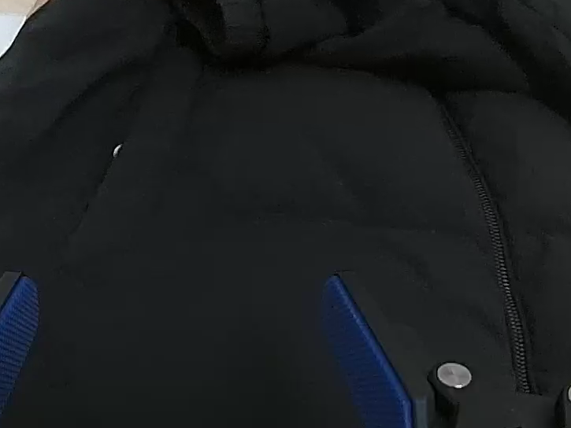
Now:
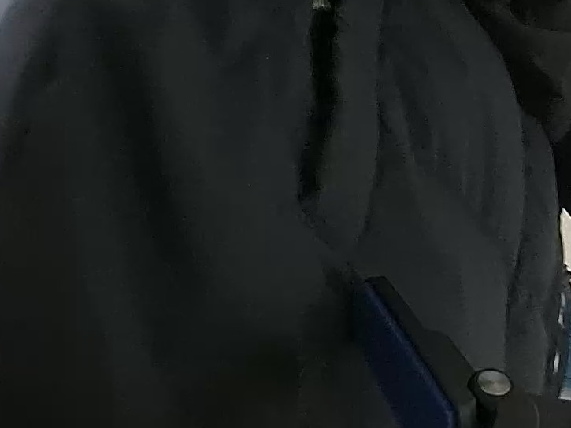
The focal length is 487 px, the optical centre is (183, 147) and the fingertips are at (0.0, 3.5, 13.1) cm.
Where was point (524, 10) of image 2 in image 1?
[360, 23]
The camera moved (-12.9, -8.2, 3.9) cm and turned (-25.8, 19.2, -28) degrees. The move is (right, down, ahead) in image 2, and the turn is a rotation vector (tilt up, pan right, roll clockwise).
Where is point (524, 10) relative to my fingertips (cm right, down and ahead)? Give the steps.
Same point in image 1: (360, 23)
Lens distortion: too large to triangulate
Depth by eye ≈ 22.4 cm
Right of the camera ≈ 19.9 cm
Down from the camera ≈ -8.0 cm
Offset = (right, down, depth) - fingertips = (19.9, -8.0, 22.4) - (0.0, 3.5, 13.1) = (19.9, -11.5, 9.3) cm
Would the fingertips close on that exact spot? no
